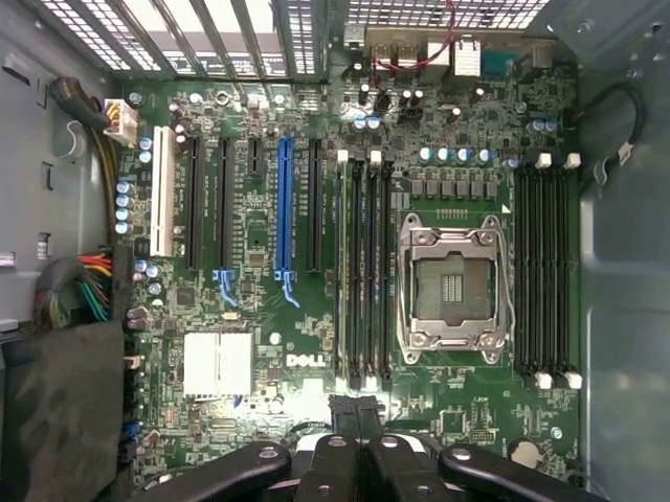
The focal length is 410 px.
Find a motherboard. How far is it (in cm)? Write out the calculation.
Position in the image: (354, 235)
Edges: (134, 275), (577, 269)
Apparent size = √((577 − 134)² + (275 − 269)²) = 443 px
Physical size ≈ 30.9 cm
Distance = focal length × physical size ÷ apparent size = 410 × 30.9 ÷ 443 = 28.6 cm
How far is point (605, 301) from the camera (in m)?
0.269
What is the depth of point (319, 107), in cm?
29.3
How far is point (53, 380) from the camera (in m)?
0.194
